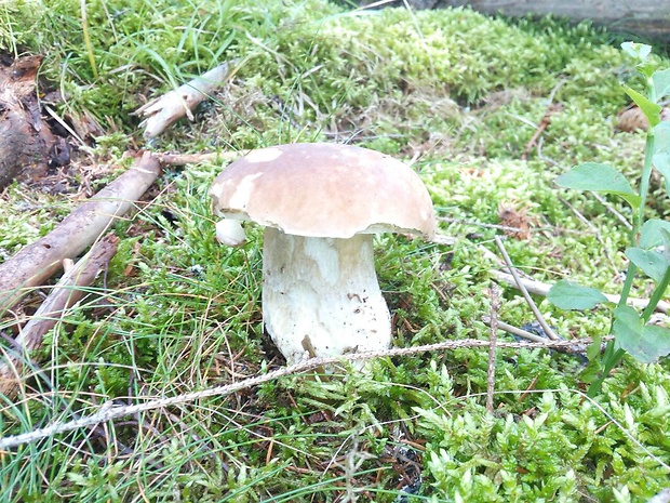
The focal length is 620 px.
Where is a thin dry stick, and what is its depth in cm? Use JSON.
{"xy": [547, 287], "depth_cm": 36.8}
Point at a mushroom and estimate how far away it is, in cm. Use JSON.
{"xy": [322, 238], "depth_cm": 28.7}
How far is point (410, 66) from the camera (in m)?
0.61
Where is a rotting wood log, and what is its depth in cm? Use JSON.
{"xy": [181, 101], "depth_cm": 46.3}
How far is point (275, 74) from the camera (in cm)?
53.2
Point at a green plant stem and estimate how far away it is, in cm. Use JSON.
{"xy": [632, 268], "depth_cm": 25.1}
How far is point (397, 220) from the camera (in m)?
0.26
